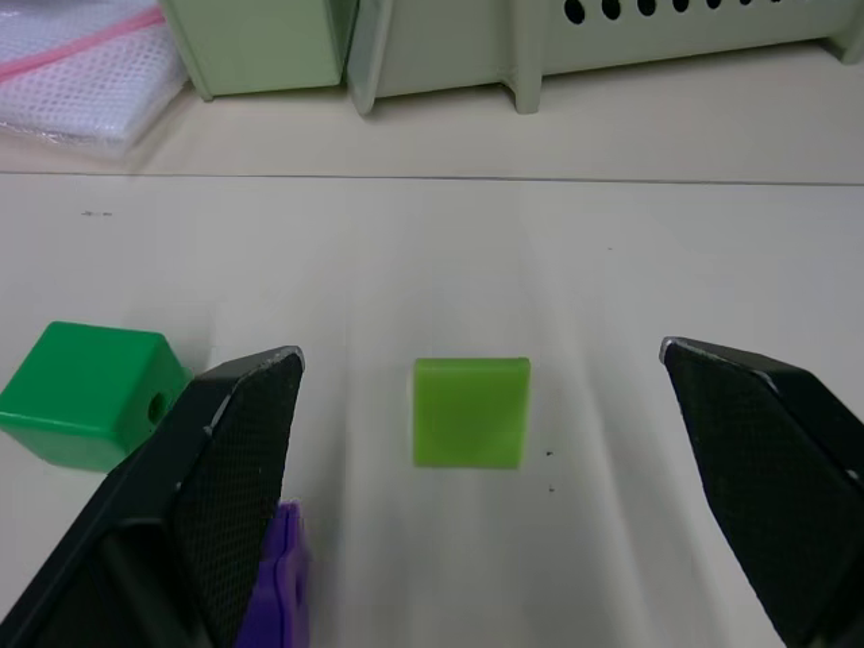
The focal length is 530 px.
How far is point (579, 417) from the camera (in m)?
0.161
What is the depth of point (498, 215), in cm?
21.6
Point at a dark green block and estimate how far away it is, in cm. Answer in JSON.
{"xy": [88, 394], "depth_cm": 12.4}
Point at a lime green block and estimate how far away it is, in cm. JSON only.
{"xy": [470, 412], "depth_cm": 13.8}
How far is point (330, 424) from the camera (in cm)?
15.7
